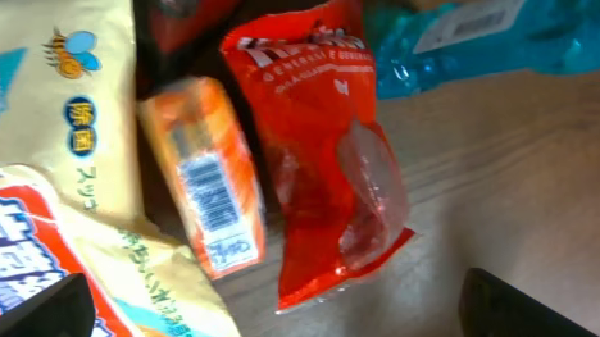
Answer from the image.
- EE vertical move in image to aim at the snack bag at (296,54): up
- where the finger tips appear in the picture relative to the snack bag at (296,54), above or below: below
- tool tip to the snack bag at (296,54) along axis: 11 cm
